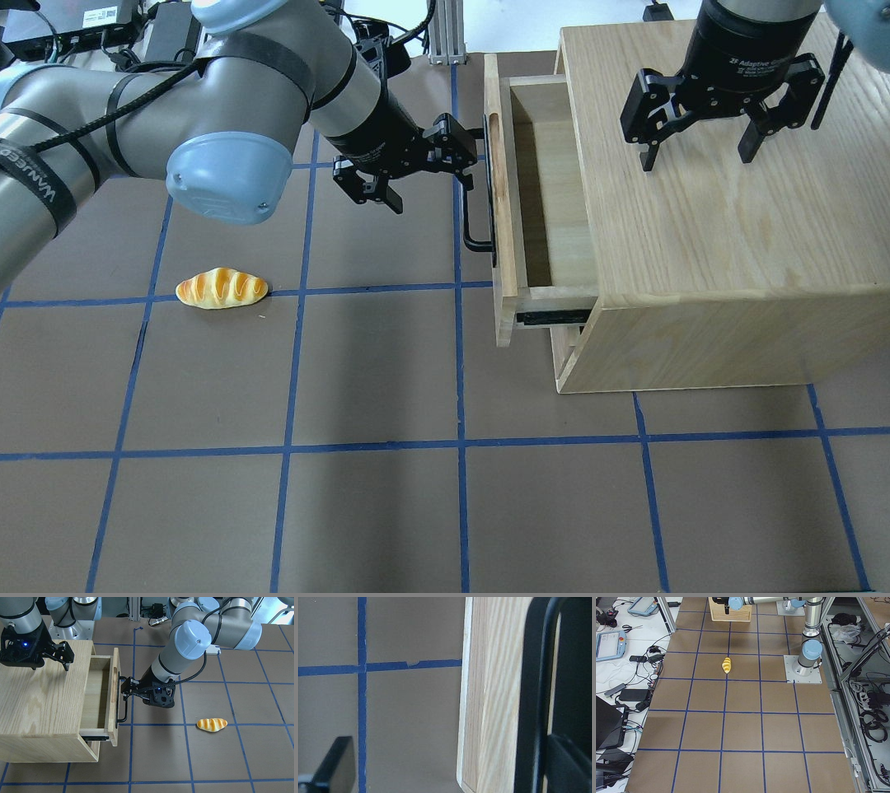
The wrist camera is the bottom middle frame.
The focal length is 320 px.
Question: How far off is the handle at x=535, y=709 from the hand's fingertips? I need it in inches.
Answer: The handle at x=535, y=709 is 1.9 inches away.

